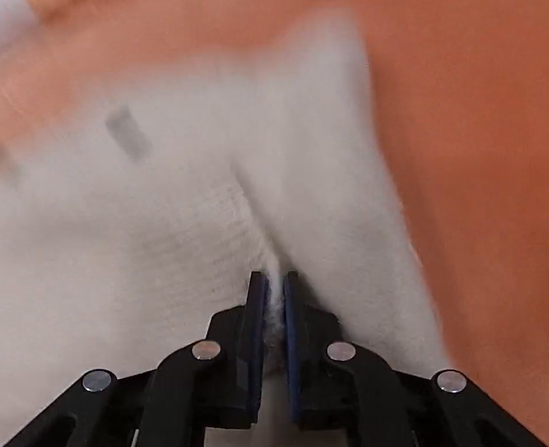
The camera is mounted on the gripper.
line length pixel (136, 211) to pixel (114, 204) (millimetres): 21
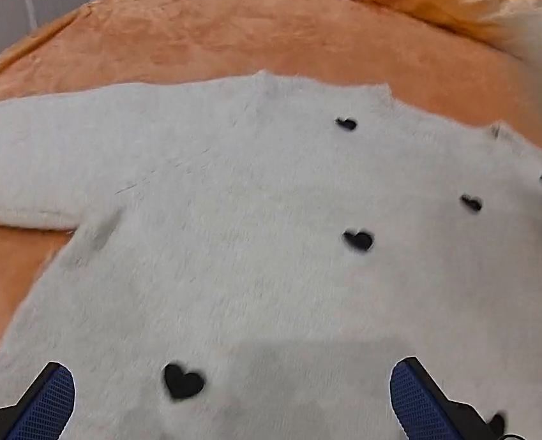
line length pixel (253, 243) to pixel (318, 240) (millimetres): 39
